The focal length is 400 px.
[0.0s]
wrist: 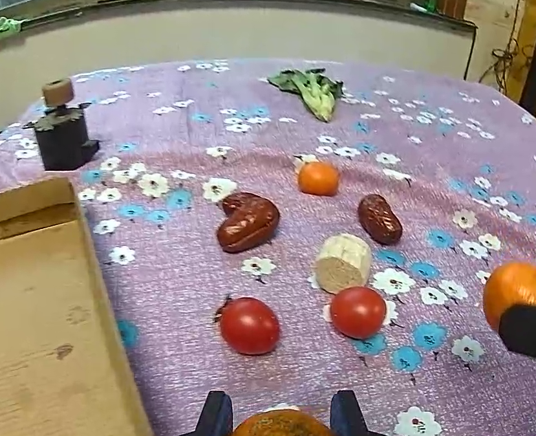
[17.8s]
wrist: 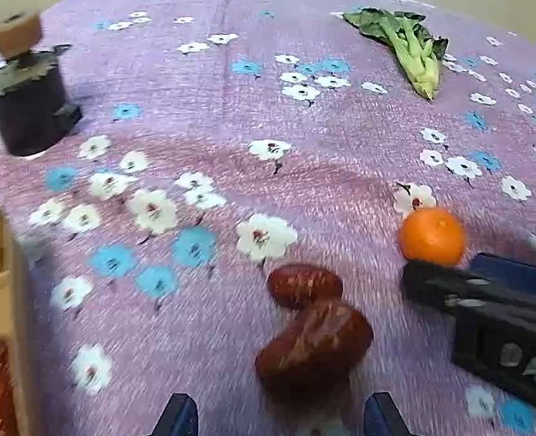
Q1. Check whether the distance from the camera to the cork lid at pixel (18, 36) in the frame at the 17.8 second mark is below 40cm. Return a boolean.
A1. True

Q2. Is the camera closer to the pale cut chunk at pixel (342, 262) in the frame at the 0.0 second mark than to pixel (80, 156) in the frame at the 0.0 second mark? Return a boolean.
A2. True

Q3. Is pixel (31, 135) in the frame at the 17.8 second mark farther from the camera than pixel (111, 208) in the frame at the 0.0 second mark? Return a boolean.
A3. False

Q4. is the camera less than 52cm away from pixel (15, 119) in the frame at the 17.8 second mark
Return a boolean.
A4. True

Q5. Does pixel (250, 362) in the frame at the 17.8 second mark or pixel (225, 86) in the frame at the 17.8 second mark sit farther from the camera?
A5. pixel (225, 86) in the frame at the 17.8 second mark

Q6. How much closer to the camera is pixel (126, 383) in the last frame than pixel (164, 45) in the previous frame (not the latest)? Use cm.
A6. 111.4

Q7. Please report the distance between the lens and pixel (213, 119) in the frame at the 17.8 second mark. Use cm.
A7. 26.4

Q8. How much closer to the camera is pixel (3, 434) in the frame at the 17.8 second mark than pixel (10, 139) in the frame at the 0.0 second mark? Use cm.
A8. 32.8

